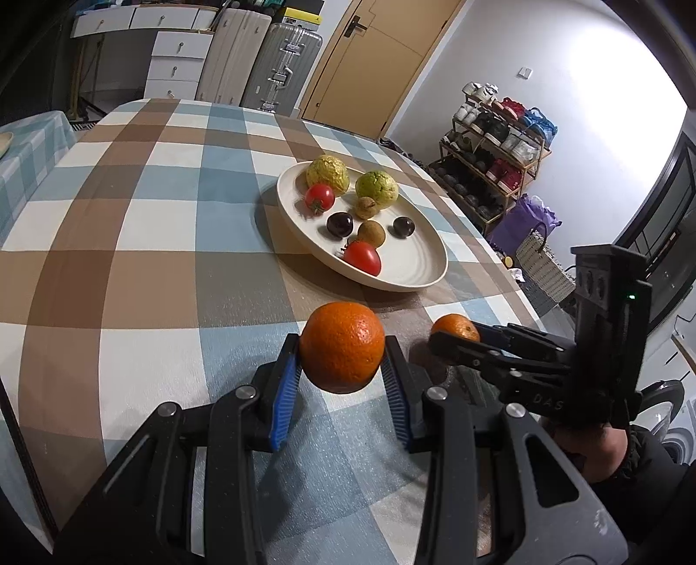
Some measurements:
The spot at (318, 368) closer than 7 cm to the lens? no
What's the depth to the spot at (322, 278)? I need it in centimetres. approx. 21.9 cm
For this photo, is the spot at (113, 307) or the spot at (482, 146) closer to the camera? the spot at (113, 307)
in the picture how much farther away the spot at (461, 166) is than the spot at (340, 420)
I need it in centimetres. approx. 156.2 cm
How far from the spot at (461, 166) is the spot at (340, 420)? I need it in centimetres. approx. 198.5 cm
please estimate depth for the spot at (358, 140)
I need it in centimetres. approx. 56.3 cm
